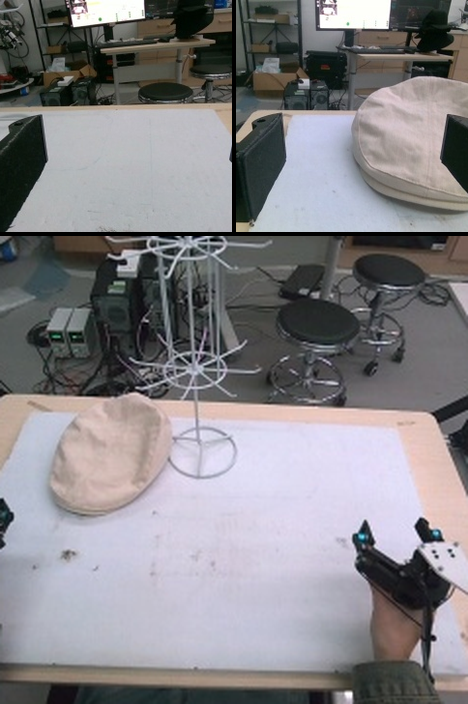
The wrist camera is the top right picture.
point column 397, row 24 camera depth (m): 1.8
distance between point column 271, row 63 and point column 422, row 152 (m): 2.5
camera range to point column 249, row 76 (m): 2.7
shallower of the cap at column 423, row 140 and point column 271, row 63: cap at column 423, row 140
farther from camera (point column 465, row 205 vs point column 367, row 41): point column 367, row 41
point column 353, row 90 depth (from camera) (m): 1.9
